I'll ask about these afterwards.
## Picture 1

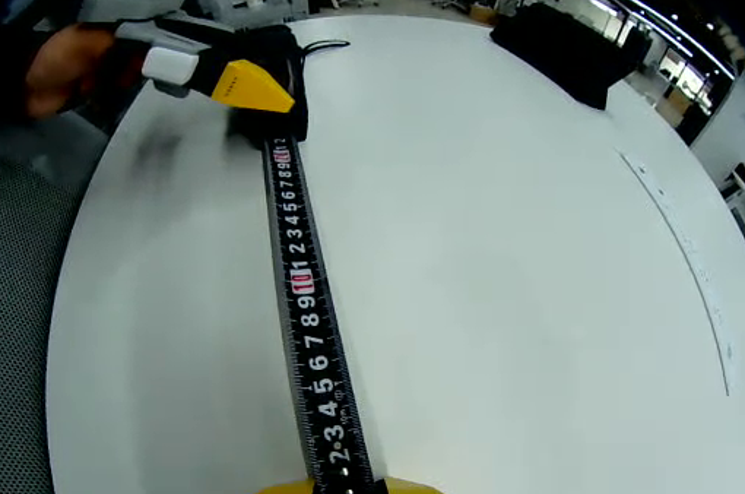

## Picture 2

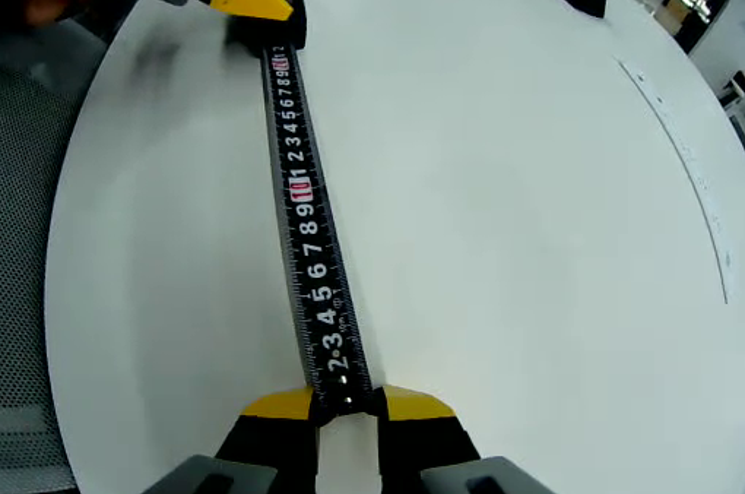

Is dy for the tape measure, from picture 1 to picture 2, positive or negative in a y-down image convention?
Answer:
negative
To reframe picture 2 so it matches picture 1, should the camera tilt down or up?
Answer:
up
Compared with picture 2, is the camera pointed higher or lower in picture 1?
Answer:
higher
